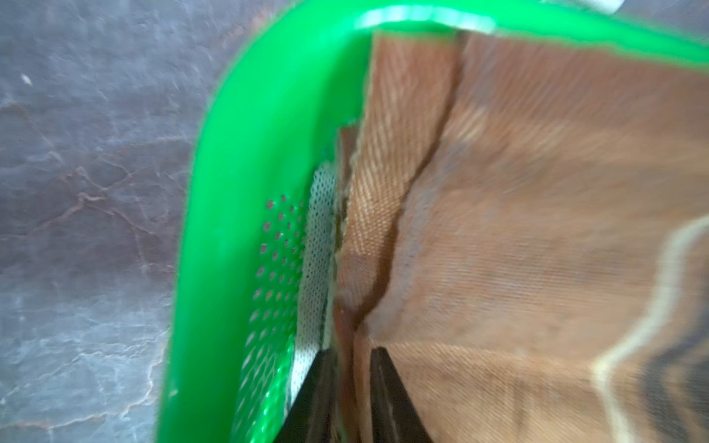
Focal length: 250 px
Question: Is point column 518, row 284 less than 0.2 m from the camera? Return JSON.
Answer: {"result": true}

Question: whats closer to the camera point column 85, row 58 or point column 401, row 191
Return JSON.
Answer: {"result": "point column 401, row 191"}

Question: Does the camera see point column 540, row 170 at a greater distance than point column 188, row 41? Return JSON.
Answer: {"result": false}

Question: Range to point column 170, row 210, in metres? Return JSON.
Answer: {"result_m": 0.158}

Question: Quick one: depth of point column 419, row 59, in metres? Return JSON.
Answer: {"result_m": 0.065}

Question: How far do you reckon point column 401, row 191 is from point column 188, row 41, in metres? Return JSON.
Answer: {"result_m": 0.174}

